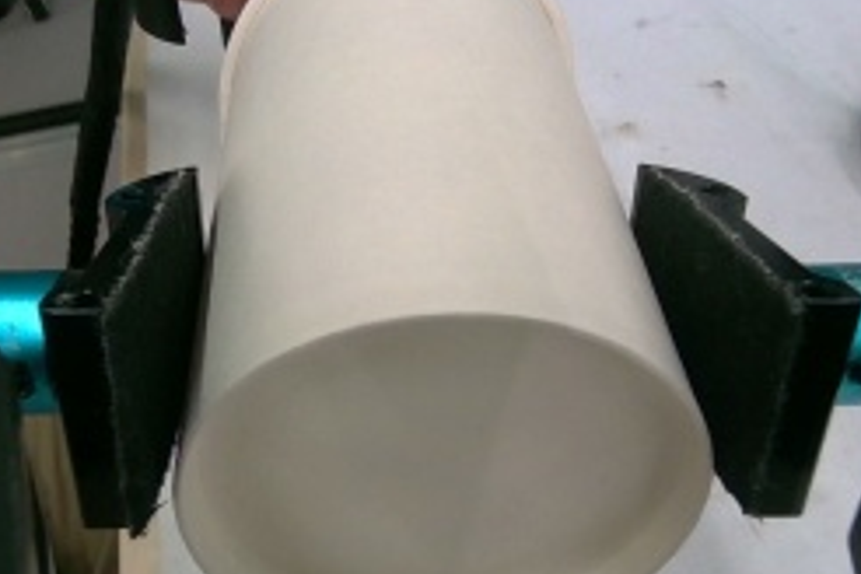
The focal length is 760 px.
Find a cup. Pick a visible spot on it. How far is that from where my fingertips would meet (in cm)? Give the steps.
Where the fingertips would meet: at (416, 309), depth ≈ 11.2 cm
Cup: at (439, 281), depth ≈ 7.1 cm
Ahead = object depth - fingertip depth = 7.1 - 11.2 = -4.1 cm
Right of the fingertips ≈ -0.1 cm
Down from the fingertips ≈ -0.5 cm
Total distance = √(ahead² + right² + down²) = √((-4.1)² + (-0.1)² + (-0.5)²) = 4.1 cm
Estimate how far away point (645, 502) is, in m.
0.08
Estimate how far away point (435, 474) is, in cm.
8.1
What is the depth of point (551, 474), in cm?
8.2
